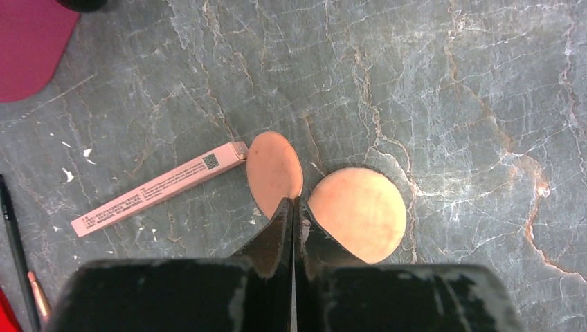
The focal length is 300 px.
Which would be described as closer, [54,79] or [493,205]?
[493,205]

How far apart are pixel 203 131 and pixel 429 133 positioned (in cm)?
13.7

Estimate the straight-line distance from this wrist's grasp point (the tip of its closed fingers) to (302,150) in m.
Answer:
0.044

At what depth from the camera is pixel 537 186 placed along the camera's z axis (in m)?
0.164

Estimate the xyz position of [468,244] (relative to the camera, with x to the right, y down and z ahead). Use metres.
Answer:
(0.101, 0.046, 0.176)

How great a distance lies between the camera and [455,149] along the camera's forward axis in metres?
0.168

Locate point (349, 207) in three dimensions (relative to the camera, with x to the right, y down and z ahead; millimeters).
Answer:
(29, 23, 171)

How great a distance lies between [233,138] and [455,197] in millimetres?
137

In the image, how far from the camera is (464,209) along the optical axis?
0.173 m

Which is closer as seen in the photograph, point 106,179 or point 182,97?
point 182,97

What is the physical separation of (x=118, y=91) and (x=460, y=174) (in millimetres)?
220

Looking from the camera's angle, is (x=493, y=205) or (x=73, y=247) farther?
(x=73, y=247)

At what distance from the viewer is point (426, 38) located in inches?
6.30

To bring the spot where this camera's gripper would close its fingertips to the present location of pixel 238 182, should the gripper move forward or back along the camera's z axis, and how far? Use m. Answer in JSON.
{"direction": "forward", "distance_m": 0.045}

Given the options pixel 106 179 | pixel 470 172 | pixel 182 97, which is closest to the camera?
pixel 470 172

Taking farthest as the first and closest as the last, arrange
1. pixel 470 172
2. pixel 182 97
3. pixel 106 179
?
1. pixel 106 179
2. pixel 182 97
3. pixel 470 172

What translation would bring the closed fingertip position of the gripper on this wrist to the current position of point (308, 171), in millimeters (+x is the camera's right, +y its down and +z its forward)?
(8, -16, 35)

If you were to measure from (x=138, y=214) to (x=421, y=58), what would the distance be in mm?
209

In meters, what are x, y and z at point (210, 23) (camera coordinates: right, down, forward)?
(-0.052, -0.086, 0.178)

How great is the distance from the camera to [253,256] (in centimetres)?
7.8

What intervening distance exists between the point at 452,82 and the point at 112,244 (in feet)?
0.825

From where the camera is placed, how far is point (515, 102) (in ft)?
0.518

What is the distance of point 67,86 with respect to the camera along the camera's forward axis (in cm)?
20.3

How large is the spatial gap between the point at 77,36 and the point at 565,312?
346 mm

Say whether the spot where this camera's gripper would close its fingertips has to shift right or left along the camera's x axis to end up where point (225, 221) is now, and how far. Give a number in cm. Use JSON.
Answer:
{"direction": "left", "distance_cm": 4.7}

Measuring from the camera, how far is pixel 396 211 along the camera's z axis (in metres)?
0.169

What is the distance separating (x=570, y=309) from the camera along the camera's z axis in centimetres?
17.2
